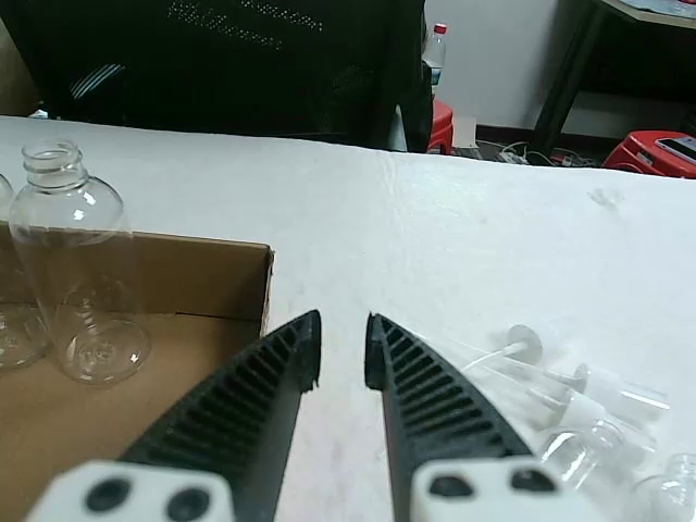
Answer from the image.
Q: The surface at x=442, y=392: less than 8 inches from camera? Return a boolean.
A: True
Q: The surface at x=327, y=283: less than 20 inches from camera? Return a boolean.
A: True
Q: The surface at x=449, y=422: less than 3 inches from camera? Return a boolean.
A: False
Q: The surface at x=641, y=454: less than 14 inches from camera? Return a boolean.
A: True
Q: The surface at x=630, y=76: less than 200 inches from camera? Return a boolean.
A: True
Q: The surface at x=199, y=365: less than 7 inches from camera? Return a boolean.
A: False
